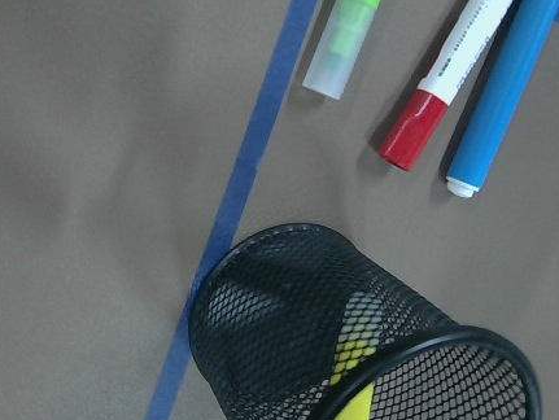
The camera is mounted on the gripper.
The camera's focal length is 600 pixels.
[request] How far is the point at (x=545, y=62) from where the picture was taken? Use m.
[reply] The point at (x=545, y=62) sits about 0.270 meters away.
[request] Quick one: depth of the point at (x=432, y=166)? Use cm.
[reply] About 26.3 centimeters from the camera.
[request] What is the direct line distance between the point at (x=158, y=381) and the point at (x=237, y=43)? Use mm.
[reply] Estimated: 135 millimeters.
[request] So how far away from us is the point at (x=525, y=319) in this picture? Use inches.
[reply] I'd estimate 12.6 inches.
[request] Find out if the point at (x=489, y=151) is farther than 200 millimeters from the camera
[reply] yep
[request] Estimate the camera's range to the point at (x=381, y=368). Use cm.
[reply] Approximately 16.3 centimeters.
